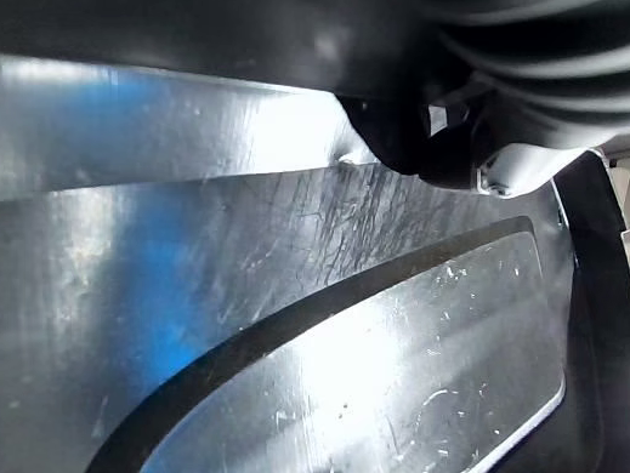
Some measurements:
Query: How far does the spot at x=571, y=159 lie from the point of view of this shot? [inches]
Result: 2.9 in
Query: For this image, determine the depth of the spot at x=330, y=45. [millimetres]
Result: 70 mm
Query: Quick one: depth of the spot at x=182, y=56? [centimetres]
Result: 7.0 cm
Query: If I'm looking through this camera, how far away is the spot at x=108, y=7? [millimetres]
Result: 56 mm
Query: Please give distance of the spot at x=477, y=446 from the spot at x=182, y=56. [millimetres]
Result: 171 mm
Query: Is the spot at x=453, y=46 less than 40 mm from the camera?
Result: no
